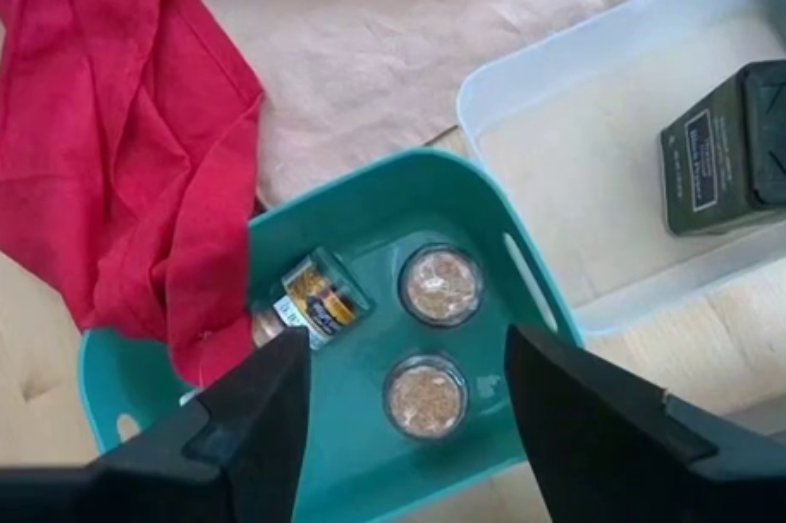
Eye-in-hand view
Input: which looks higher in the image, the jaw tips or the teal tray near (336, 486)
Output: The jaw tips.
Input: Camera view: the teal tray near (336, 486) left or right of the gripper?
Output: Left.
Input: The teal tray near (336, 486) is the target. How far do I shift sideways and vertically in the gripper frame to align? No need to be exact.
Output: Left: 2 centimetres and down: 16 centimetres.
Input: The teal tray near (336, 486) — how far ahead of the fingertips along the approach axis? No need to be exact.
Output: Around 14 centimetres.
